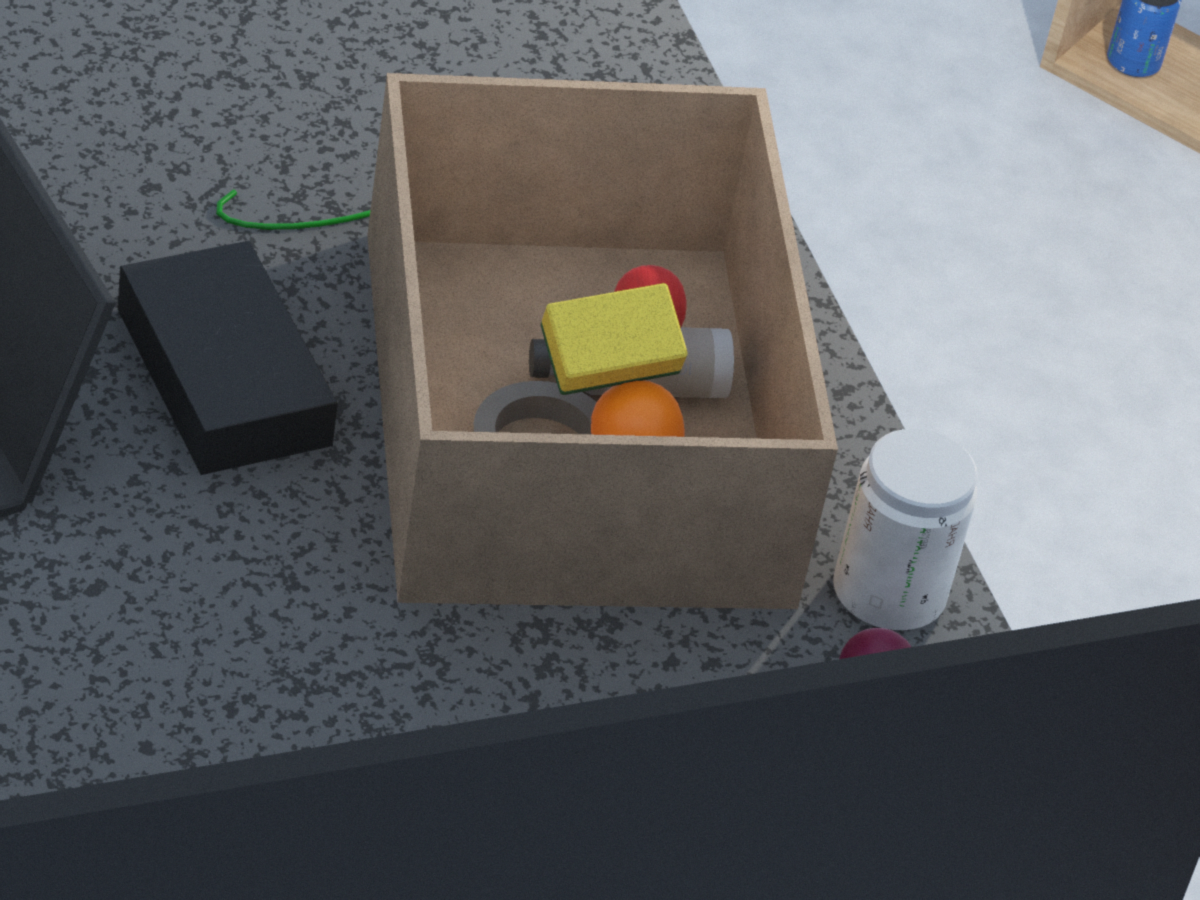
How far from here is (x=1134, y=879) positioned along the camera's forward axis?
2.62 m

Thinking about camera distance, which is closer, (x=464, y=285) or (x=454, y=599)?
(x=454, y=599)

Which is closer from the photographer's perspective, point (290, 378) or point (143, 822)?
point (143, 822)

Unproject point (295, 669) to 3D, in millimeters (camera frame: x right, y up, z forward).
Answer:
(-219, -158, 2718)

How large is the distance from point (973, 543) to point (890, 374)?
0.857 ft

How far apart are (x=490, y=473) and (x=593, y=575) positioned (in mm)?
137

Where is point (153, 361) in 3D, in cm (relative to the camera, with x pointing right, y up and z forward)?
(-34.1, 6.8, 289.3)

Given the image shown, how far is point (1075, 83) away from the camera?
15.145 feet

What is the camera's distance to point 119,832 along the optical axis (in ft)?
7.26

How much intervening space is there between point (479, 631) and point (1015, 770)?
472 millimetres

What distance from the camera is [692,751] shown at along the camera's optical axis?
234.1 centimetres

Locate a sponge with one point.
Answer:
(613, 339)

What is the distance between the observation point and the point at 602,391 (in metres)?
2.93

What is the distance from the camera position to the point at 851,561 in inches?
110.15

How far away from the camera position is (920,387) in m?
4.20

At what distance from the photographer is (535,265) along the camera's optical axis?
10.013 feet

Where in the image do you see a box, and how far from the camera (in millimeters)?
(226, 357), 2865 millimeters

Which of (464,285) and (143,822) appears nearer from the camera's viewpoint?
(143,822)

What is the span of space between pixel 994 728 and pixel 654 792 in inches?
9.16
